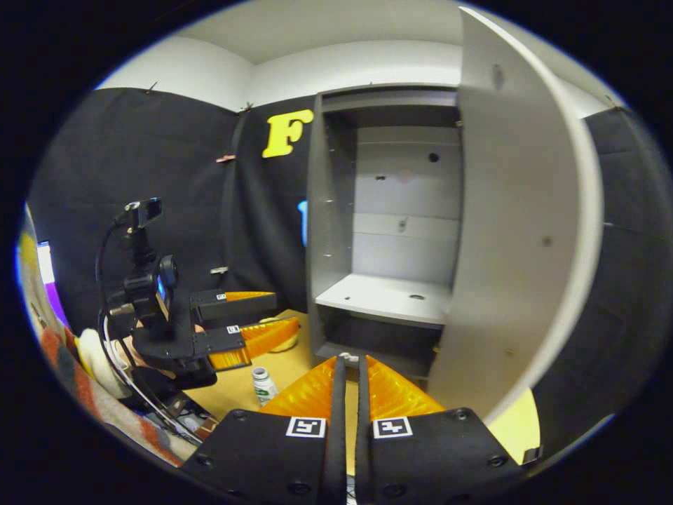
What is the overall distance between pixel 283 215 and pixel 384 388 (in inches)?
38.79

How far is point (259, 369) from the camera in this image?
399mm

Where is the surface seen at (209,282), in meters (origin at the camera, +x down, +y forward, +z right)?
(0.172, 1.049, -0.672)

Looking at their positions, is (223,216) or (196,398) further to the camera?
(223,216)

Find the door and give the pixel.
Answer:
(519,232)

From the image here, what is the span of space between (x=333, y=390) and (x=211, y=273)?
1.168 metres

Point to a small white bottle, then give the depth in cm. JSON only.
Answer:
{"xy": [263, 384], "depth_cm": 37.9}

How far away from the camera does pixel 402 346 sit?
59.6 centimetres

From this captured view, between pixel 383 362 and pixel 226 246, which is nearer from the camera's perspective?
pixel 383 362

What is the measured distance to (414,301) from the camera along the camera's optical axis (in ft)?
1.694

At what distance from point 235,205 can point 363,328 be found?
2.958 feet

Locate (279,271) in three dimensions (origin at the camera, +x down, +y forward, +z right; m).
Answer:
(0.103, 1.051, -0.275)

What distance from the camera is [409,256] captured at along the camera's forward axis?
0.714m

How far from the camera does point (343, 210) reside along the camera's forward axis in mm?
676

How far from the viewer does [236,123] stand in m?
0.975

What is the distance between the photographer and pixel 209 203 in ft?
3.262

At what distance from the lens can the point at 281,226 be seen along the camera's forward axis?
1023mm

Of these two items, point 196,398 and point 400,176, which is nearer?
point 196,398

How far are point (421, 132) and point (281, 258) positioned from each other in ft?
2.750
